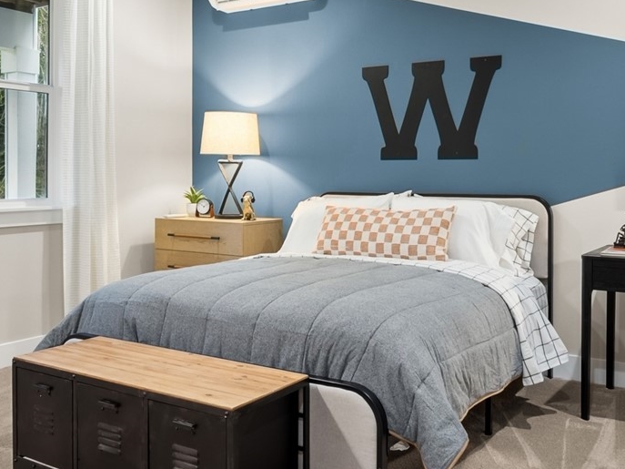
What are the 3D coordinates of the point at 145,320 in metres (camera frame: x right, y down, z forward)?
(-0.64, 0.32, 2.92)

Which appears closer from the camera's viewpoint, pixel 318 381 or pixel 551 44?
pixel 318 381

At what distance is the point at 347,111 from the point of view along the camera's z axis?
4731 mm

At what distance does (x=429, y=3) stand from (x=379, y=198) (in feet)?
3.91

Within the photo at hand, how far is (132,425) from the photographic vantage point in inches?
91.1

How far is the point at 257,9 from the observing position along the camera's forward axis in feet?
16.5

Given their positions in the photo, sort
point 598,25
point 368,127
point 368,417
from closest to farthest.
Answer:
1. point 368,417
2. point 598,25
3. point 368,127

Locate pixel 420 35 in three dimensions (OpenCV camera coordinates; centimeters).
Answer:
(64, -119, 441)

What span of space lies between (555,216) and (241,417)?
8.24 feet

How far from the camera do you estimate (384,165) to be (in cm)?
462

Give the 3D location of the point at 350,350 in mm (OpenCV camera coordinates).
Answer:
(120, 363, 2462)

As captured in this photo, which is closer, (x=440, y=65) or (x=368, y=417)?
(x=368, y=417)

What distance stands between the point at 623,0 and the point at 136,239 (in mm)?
3236

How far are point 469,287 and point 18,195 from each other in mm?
2733

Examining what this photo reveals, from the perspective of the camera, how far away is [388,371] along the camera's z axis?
2.39m

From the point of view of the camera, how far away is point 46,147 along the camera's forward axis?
4499 mm

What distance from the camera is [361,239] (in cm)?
395

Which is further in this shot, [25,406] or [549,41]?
[549,41]

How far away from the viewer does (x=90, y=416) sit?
2.42 meters

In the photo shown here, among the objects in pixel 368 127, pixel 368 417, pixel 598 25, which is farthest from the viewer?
pixel 368 127

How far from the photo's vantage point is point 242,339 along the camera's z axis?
2.68 m

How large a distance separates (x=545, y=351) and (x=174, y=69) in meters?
3.16

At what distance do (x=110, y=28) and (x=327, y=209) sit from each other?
1756mm
